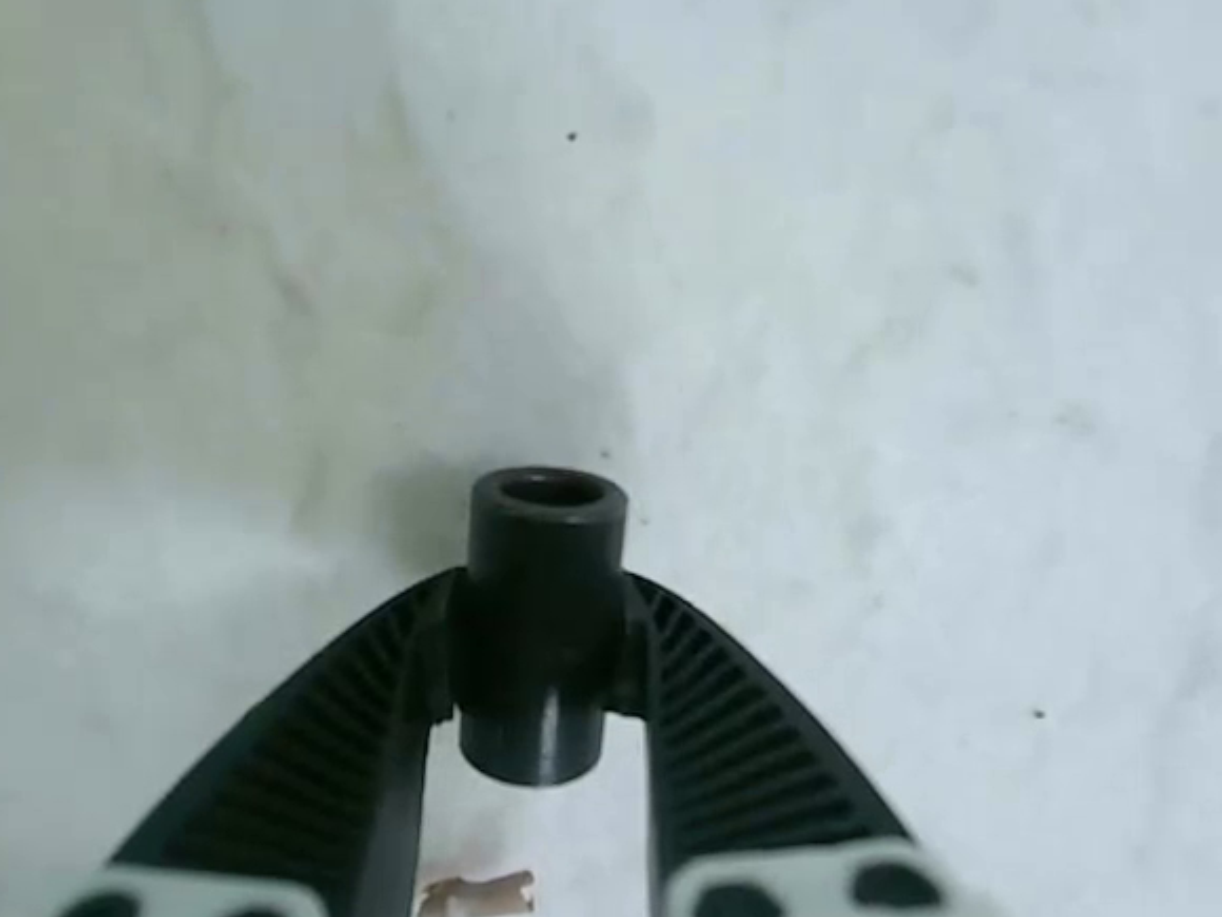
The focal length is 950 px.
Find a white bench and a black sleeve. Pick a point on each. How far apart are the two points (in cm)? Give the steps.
White bench: at (885, 277), depth ≈ 12.0 cm
Black sleeve: at (544, 532), depth ≈ 10.7 cm
Difference across the image ≈ 5.3 cm
Depth difference = 12.0 − 10.7 = 1.3 cm
Straight-line distance = √(difference across the image² + depth difference²) = √(5.3² + 1.3²) = 5.5 cm
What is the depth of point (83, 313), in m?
0.12
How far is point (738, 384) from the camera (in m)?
0.12
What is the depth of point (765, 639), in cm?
13.8
